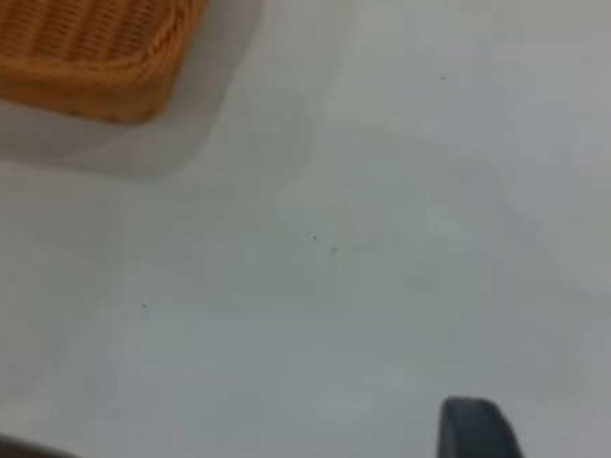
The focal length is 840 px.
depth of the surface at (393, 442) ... 16.6 inches
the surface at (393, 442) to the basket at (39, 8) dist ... 13.5 inches
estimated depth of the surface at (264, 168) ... 19.5 inches
